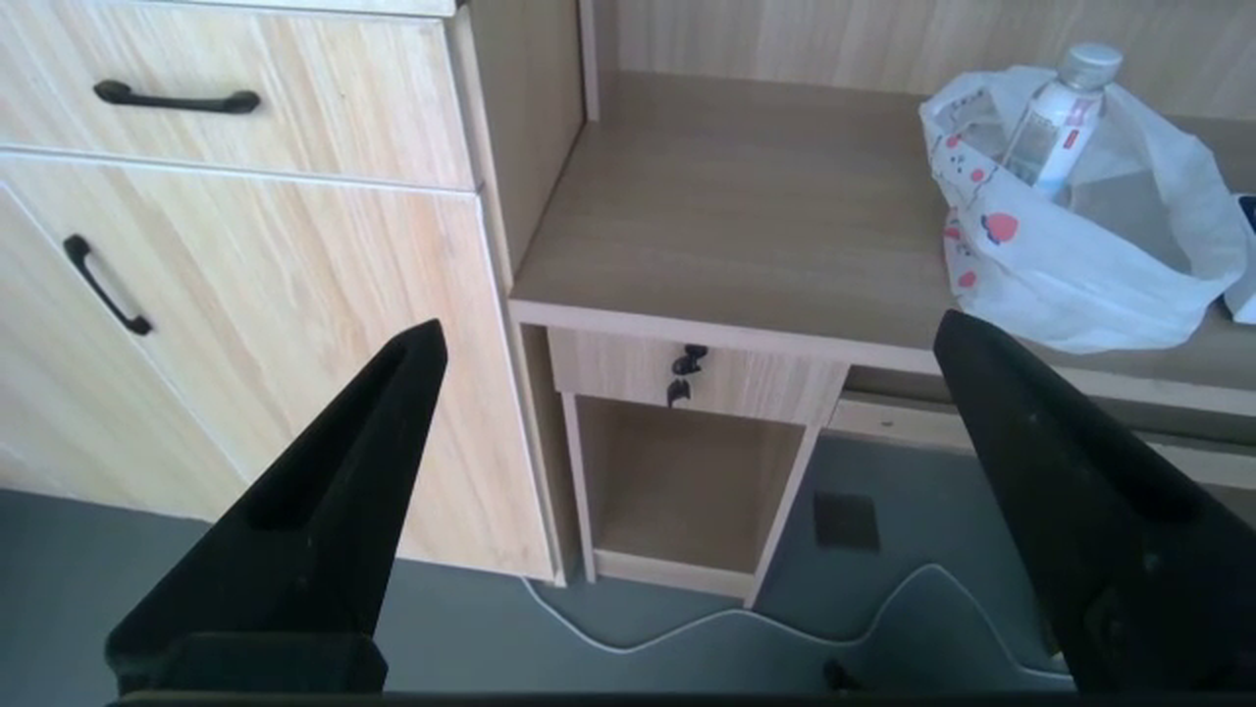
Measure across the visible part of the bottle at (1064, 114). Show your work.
Real size ~ 5.0 cm
Opposite edges: (1033, 98), (1094, 130)
Apparent size = sqrt((1094 - 1033)**2 + (130 - 98)**2) = 69 px
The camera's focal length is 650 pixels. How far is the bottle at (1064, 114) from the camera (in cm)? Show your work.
Distance from the camera = focal length * real size / apparent size = 650 * 5.0 / 69 = 47.1 cm
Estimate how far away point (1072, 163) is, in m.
0.511
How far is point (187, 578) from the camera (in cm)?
7.3
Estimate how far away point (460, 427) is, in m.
0.693
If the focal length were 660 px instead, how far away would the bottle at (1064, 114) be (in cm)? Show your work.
Distance from the camera = focal length * real size / apparent size = 660 * 5.0 / 69 = 47.8 cm
